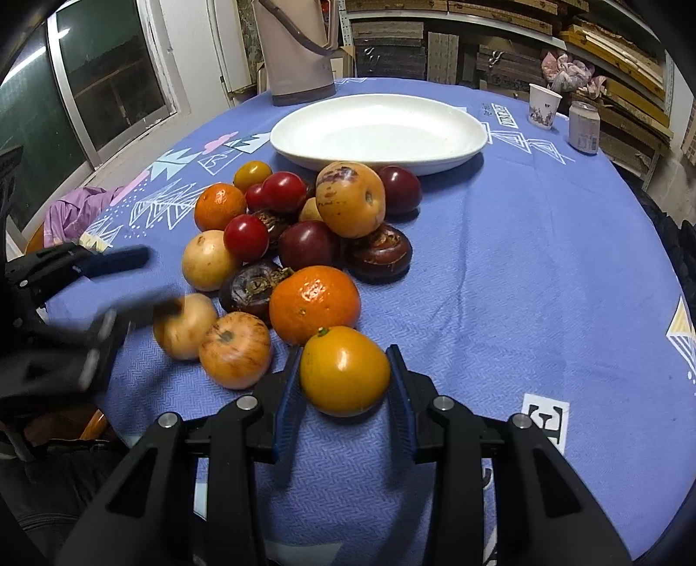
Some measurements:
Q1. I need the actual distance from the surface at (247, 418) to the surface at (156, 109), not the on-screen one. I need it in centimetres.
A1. approx 167.2 centimetres

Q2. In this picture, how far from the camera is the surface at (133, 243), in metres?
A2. Estimated at 0.241 metres.

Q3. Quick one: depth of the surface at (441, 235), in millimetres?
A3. 188 millimetres from the camera.

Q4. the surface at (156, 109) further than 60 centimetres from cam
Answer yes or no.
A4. yes

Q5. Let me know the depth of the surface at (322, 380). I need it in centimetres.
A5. Depth: 9.9 centimetres.

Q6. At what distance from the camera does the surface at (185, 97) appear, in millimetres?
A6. 1000 millimetres from the camera.

